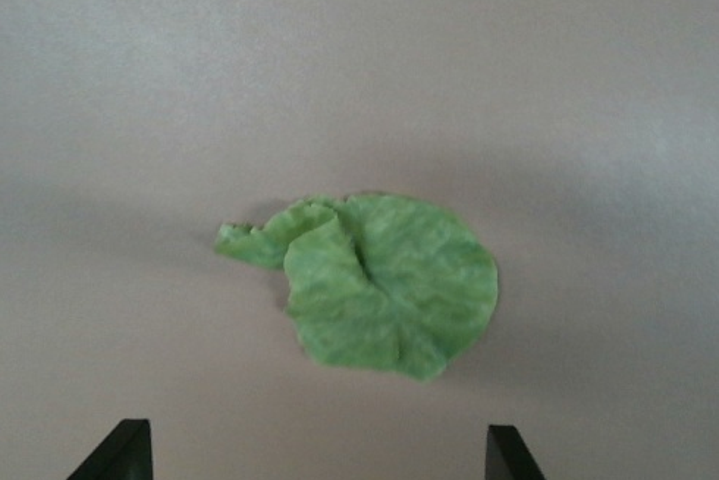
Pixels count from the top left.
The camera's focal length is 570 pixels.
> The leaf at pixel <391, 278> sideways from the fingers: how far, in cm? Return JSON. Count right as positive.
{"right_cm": 2.9}
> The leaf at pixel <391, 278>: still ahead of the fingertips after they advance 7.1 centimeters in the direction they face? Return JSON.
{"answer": true}
